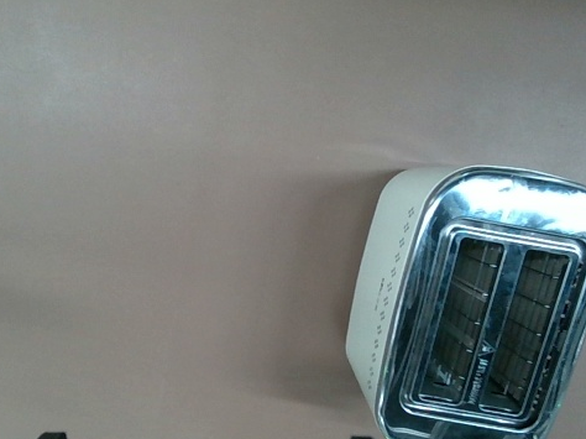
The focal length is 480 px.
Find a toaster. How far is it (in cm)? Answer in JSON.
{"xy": [481, 270], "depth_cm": 39.2}
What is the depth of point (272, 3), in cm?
50.7
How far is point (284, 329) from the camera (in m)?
0.576
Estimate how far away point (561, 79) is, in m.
0.510
